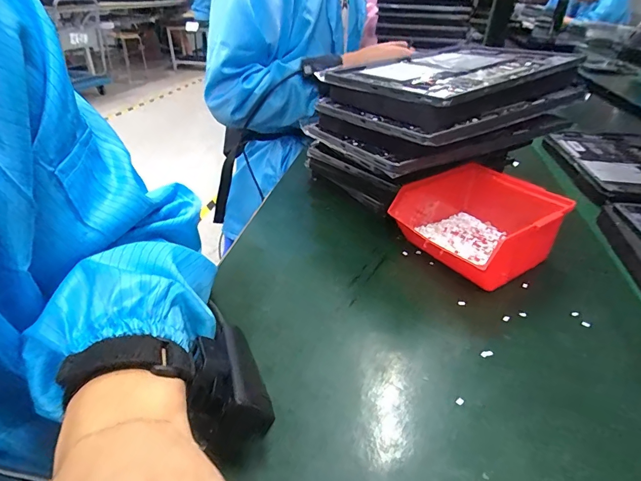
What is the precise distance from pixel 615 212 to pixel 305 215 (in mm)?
378

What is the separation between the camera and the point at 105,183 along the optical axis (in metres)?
0.271

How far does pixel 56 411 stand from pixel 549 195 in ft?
1.457

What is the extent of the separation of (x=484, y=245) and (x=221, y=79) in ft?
1.674

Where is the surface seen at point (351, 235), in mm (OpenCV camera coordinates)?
(38, -7, 489)

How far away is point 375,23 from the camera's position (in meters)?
1.144

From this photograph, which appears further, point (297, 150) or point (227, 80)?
point (297, 150)

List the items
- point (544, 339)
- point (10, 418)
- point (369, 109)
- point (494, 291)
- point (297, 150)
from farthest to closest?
point (297, 150) > point (369, 109) > point (494, 291) > point (544, 339) > point (10, 418)

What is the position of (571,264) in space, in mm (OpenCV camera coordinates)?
(256, 24, 400)

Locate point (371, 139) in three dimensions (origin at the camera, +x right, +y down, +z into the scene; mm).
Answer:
(51, -99, 387)

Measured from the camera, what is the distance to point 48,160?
0.729 ft

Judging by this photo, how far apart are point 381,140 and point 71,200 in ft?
0.852

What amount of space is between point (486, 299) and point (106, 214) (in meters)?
0.317

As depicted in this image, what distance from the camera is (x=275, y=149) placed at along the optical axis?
2.685 feet

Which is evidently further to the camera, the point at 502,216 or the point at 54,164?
the point at 502,216

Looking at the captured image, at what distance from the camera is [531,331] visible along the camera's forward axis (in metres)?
0.323

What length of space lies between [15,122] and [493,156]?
518 millimetres

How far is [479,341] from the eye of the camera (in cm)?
31.2

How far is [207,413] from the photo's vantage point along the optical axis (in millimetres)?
211

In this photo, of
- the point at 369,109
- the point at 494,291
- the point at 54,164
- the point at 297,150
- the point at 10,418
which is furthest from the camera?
the point at 297,150

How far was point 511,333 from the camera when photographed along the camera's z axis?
32.0 centimetres

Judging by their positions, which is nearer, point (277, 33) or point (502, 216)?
point (502, 216)

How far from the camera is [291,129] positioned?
0.804 m
